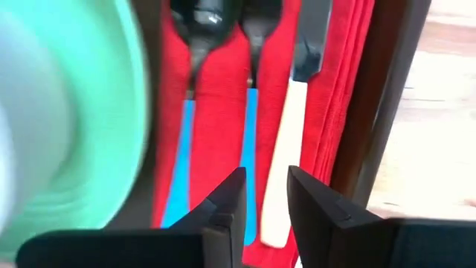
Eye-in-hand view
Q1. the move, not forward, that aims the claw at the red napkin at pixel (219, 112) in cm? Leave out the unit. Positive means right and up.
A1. (-2.4, +1.5)

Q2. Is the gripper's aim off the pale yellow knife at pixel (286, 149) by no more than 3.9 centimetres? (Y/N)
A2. Y

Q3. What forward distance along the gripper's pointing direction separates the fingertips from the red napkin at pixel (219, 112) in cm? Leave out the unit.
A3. 5.2

